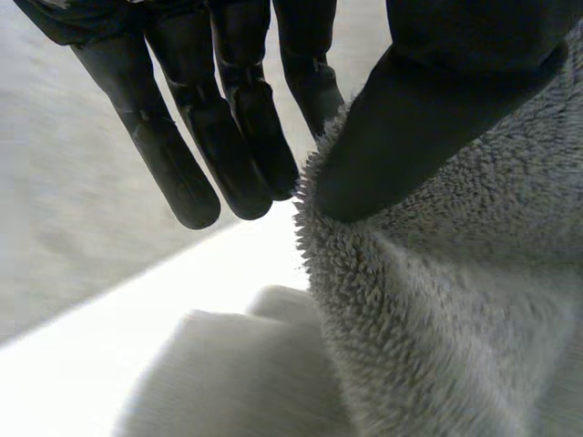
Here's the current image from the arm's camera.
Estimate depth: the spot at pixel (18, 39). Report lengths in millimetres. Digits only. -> 497
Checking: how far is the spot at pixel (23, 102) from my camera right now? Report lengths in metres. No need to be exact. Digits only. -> 0.50
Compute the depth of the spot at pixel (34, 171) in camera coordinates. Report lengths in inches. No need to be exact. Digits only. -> 20
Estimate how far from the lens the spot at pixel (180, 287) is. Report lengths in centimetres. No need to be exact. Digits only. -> 52
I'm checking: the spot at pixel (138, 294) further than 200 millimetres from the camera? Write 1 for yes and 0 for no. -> 1
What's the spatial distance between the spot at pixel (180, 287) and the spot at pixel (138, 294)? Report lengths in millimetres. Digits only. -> 67
